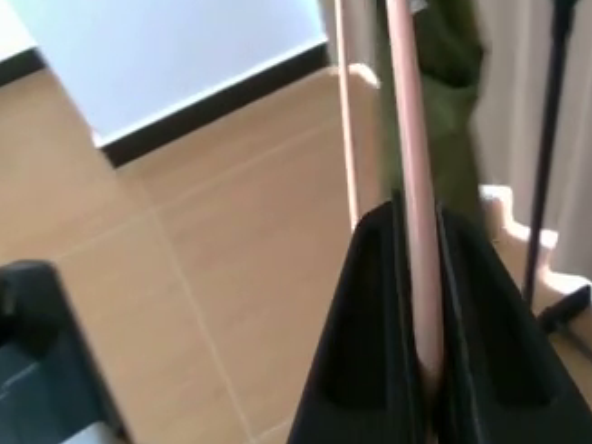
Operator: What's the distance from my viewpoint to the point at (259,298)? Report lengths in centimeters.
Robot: The point at (259,298) lies at roughly 155.9 centimeters from the camera.
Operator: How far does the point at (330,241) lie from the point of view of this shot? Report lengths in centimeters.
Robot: The point at (330,241) sits 161.5 centimeters from the camera.
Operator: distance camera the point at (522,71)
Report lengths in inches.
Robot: The depth of the point at (522,71) is 41.5 inches.
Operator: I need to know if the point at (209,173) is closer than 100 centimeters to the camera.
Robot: no
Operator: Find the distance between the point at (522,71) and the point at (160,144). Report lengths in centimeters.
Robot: The estimated distance from the point at (160,144) to the point at (522,71) is 137.4 centimeters.
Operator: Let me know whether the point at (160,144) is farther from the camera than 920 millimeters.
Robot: yes
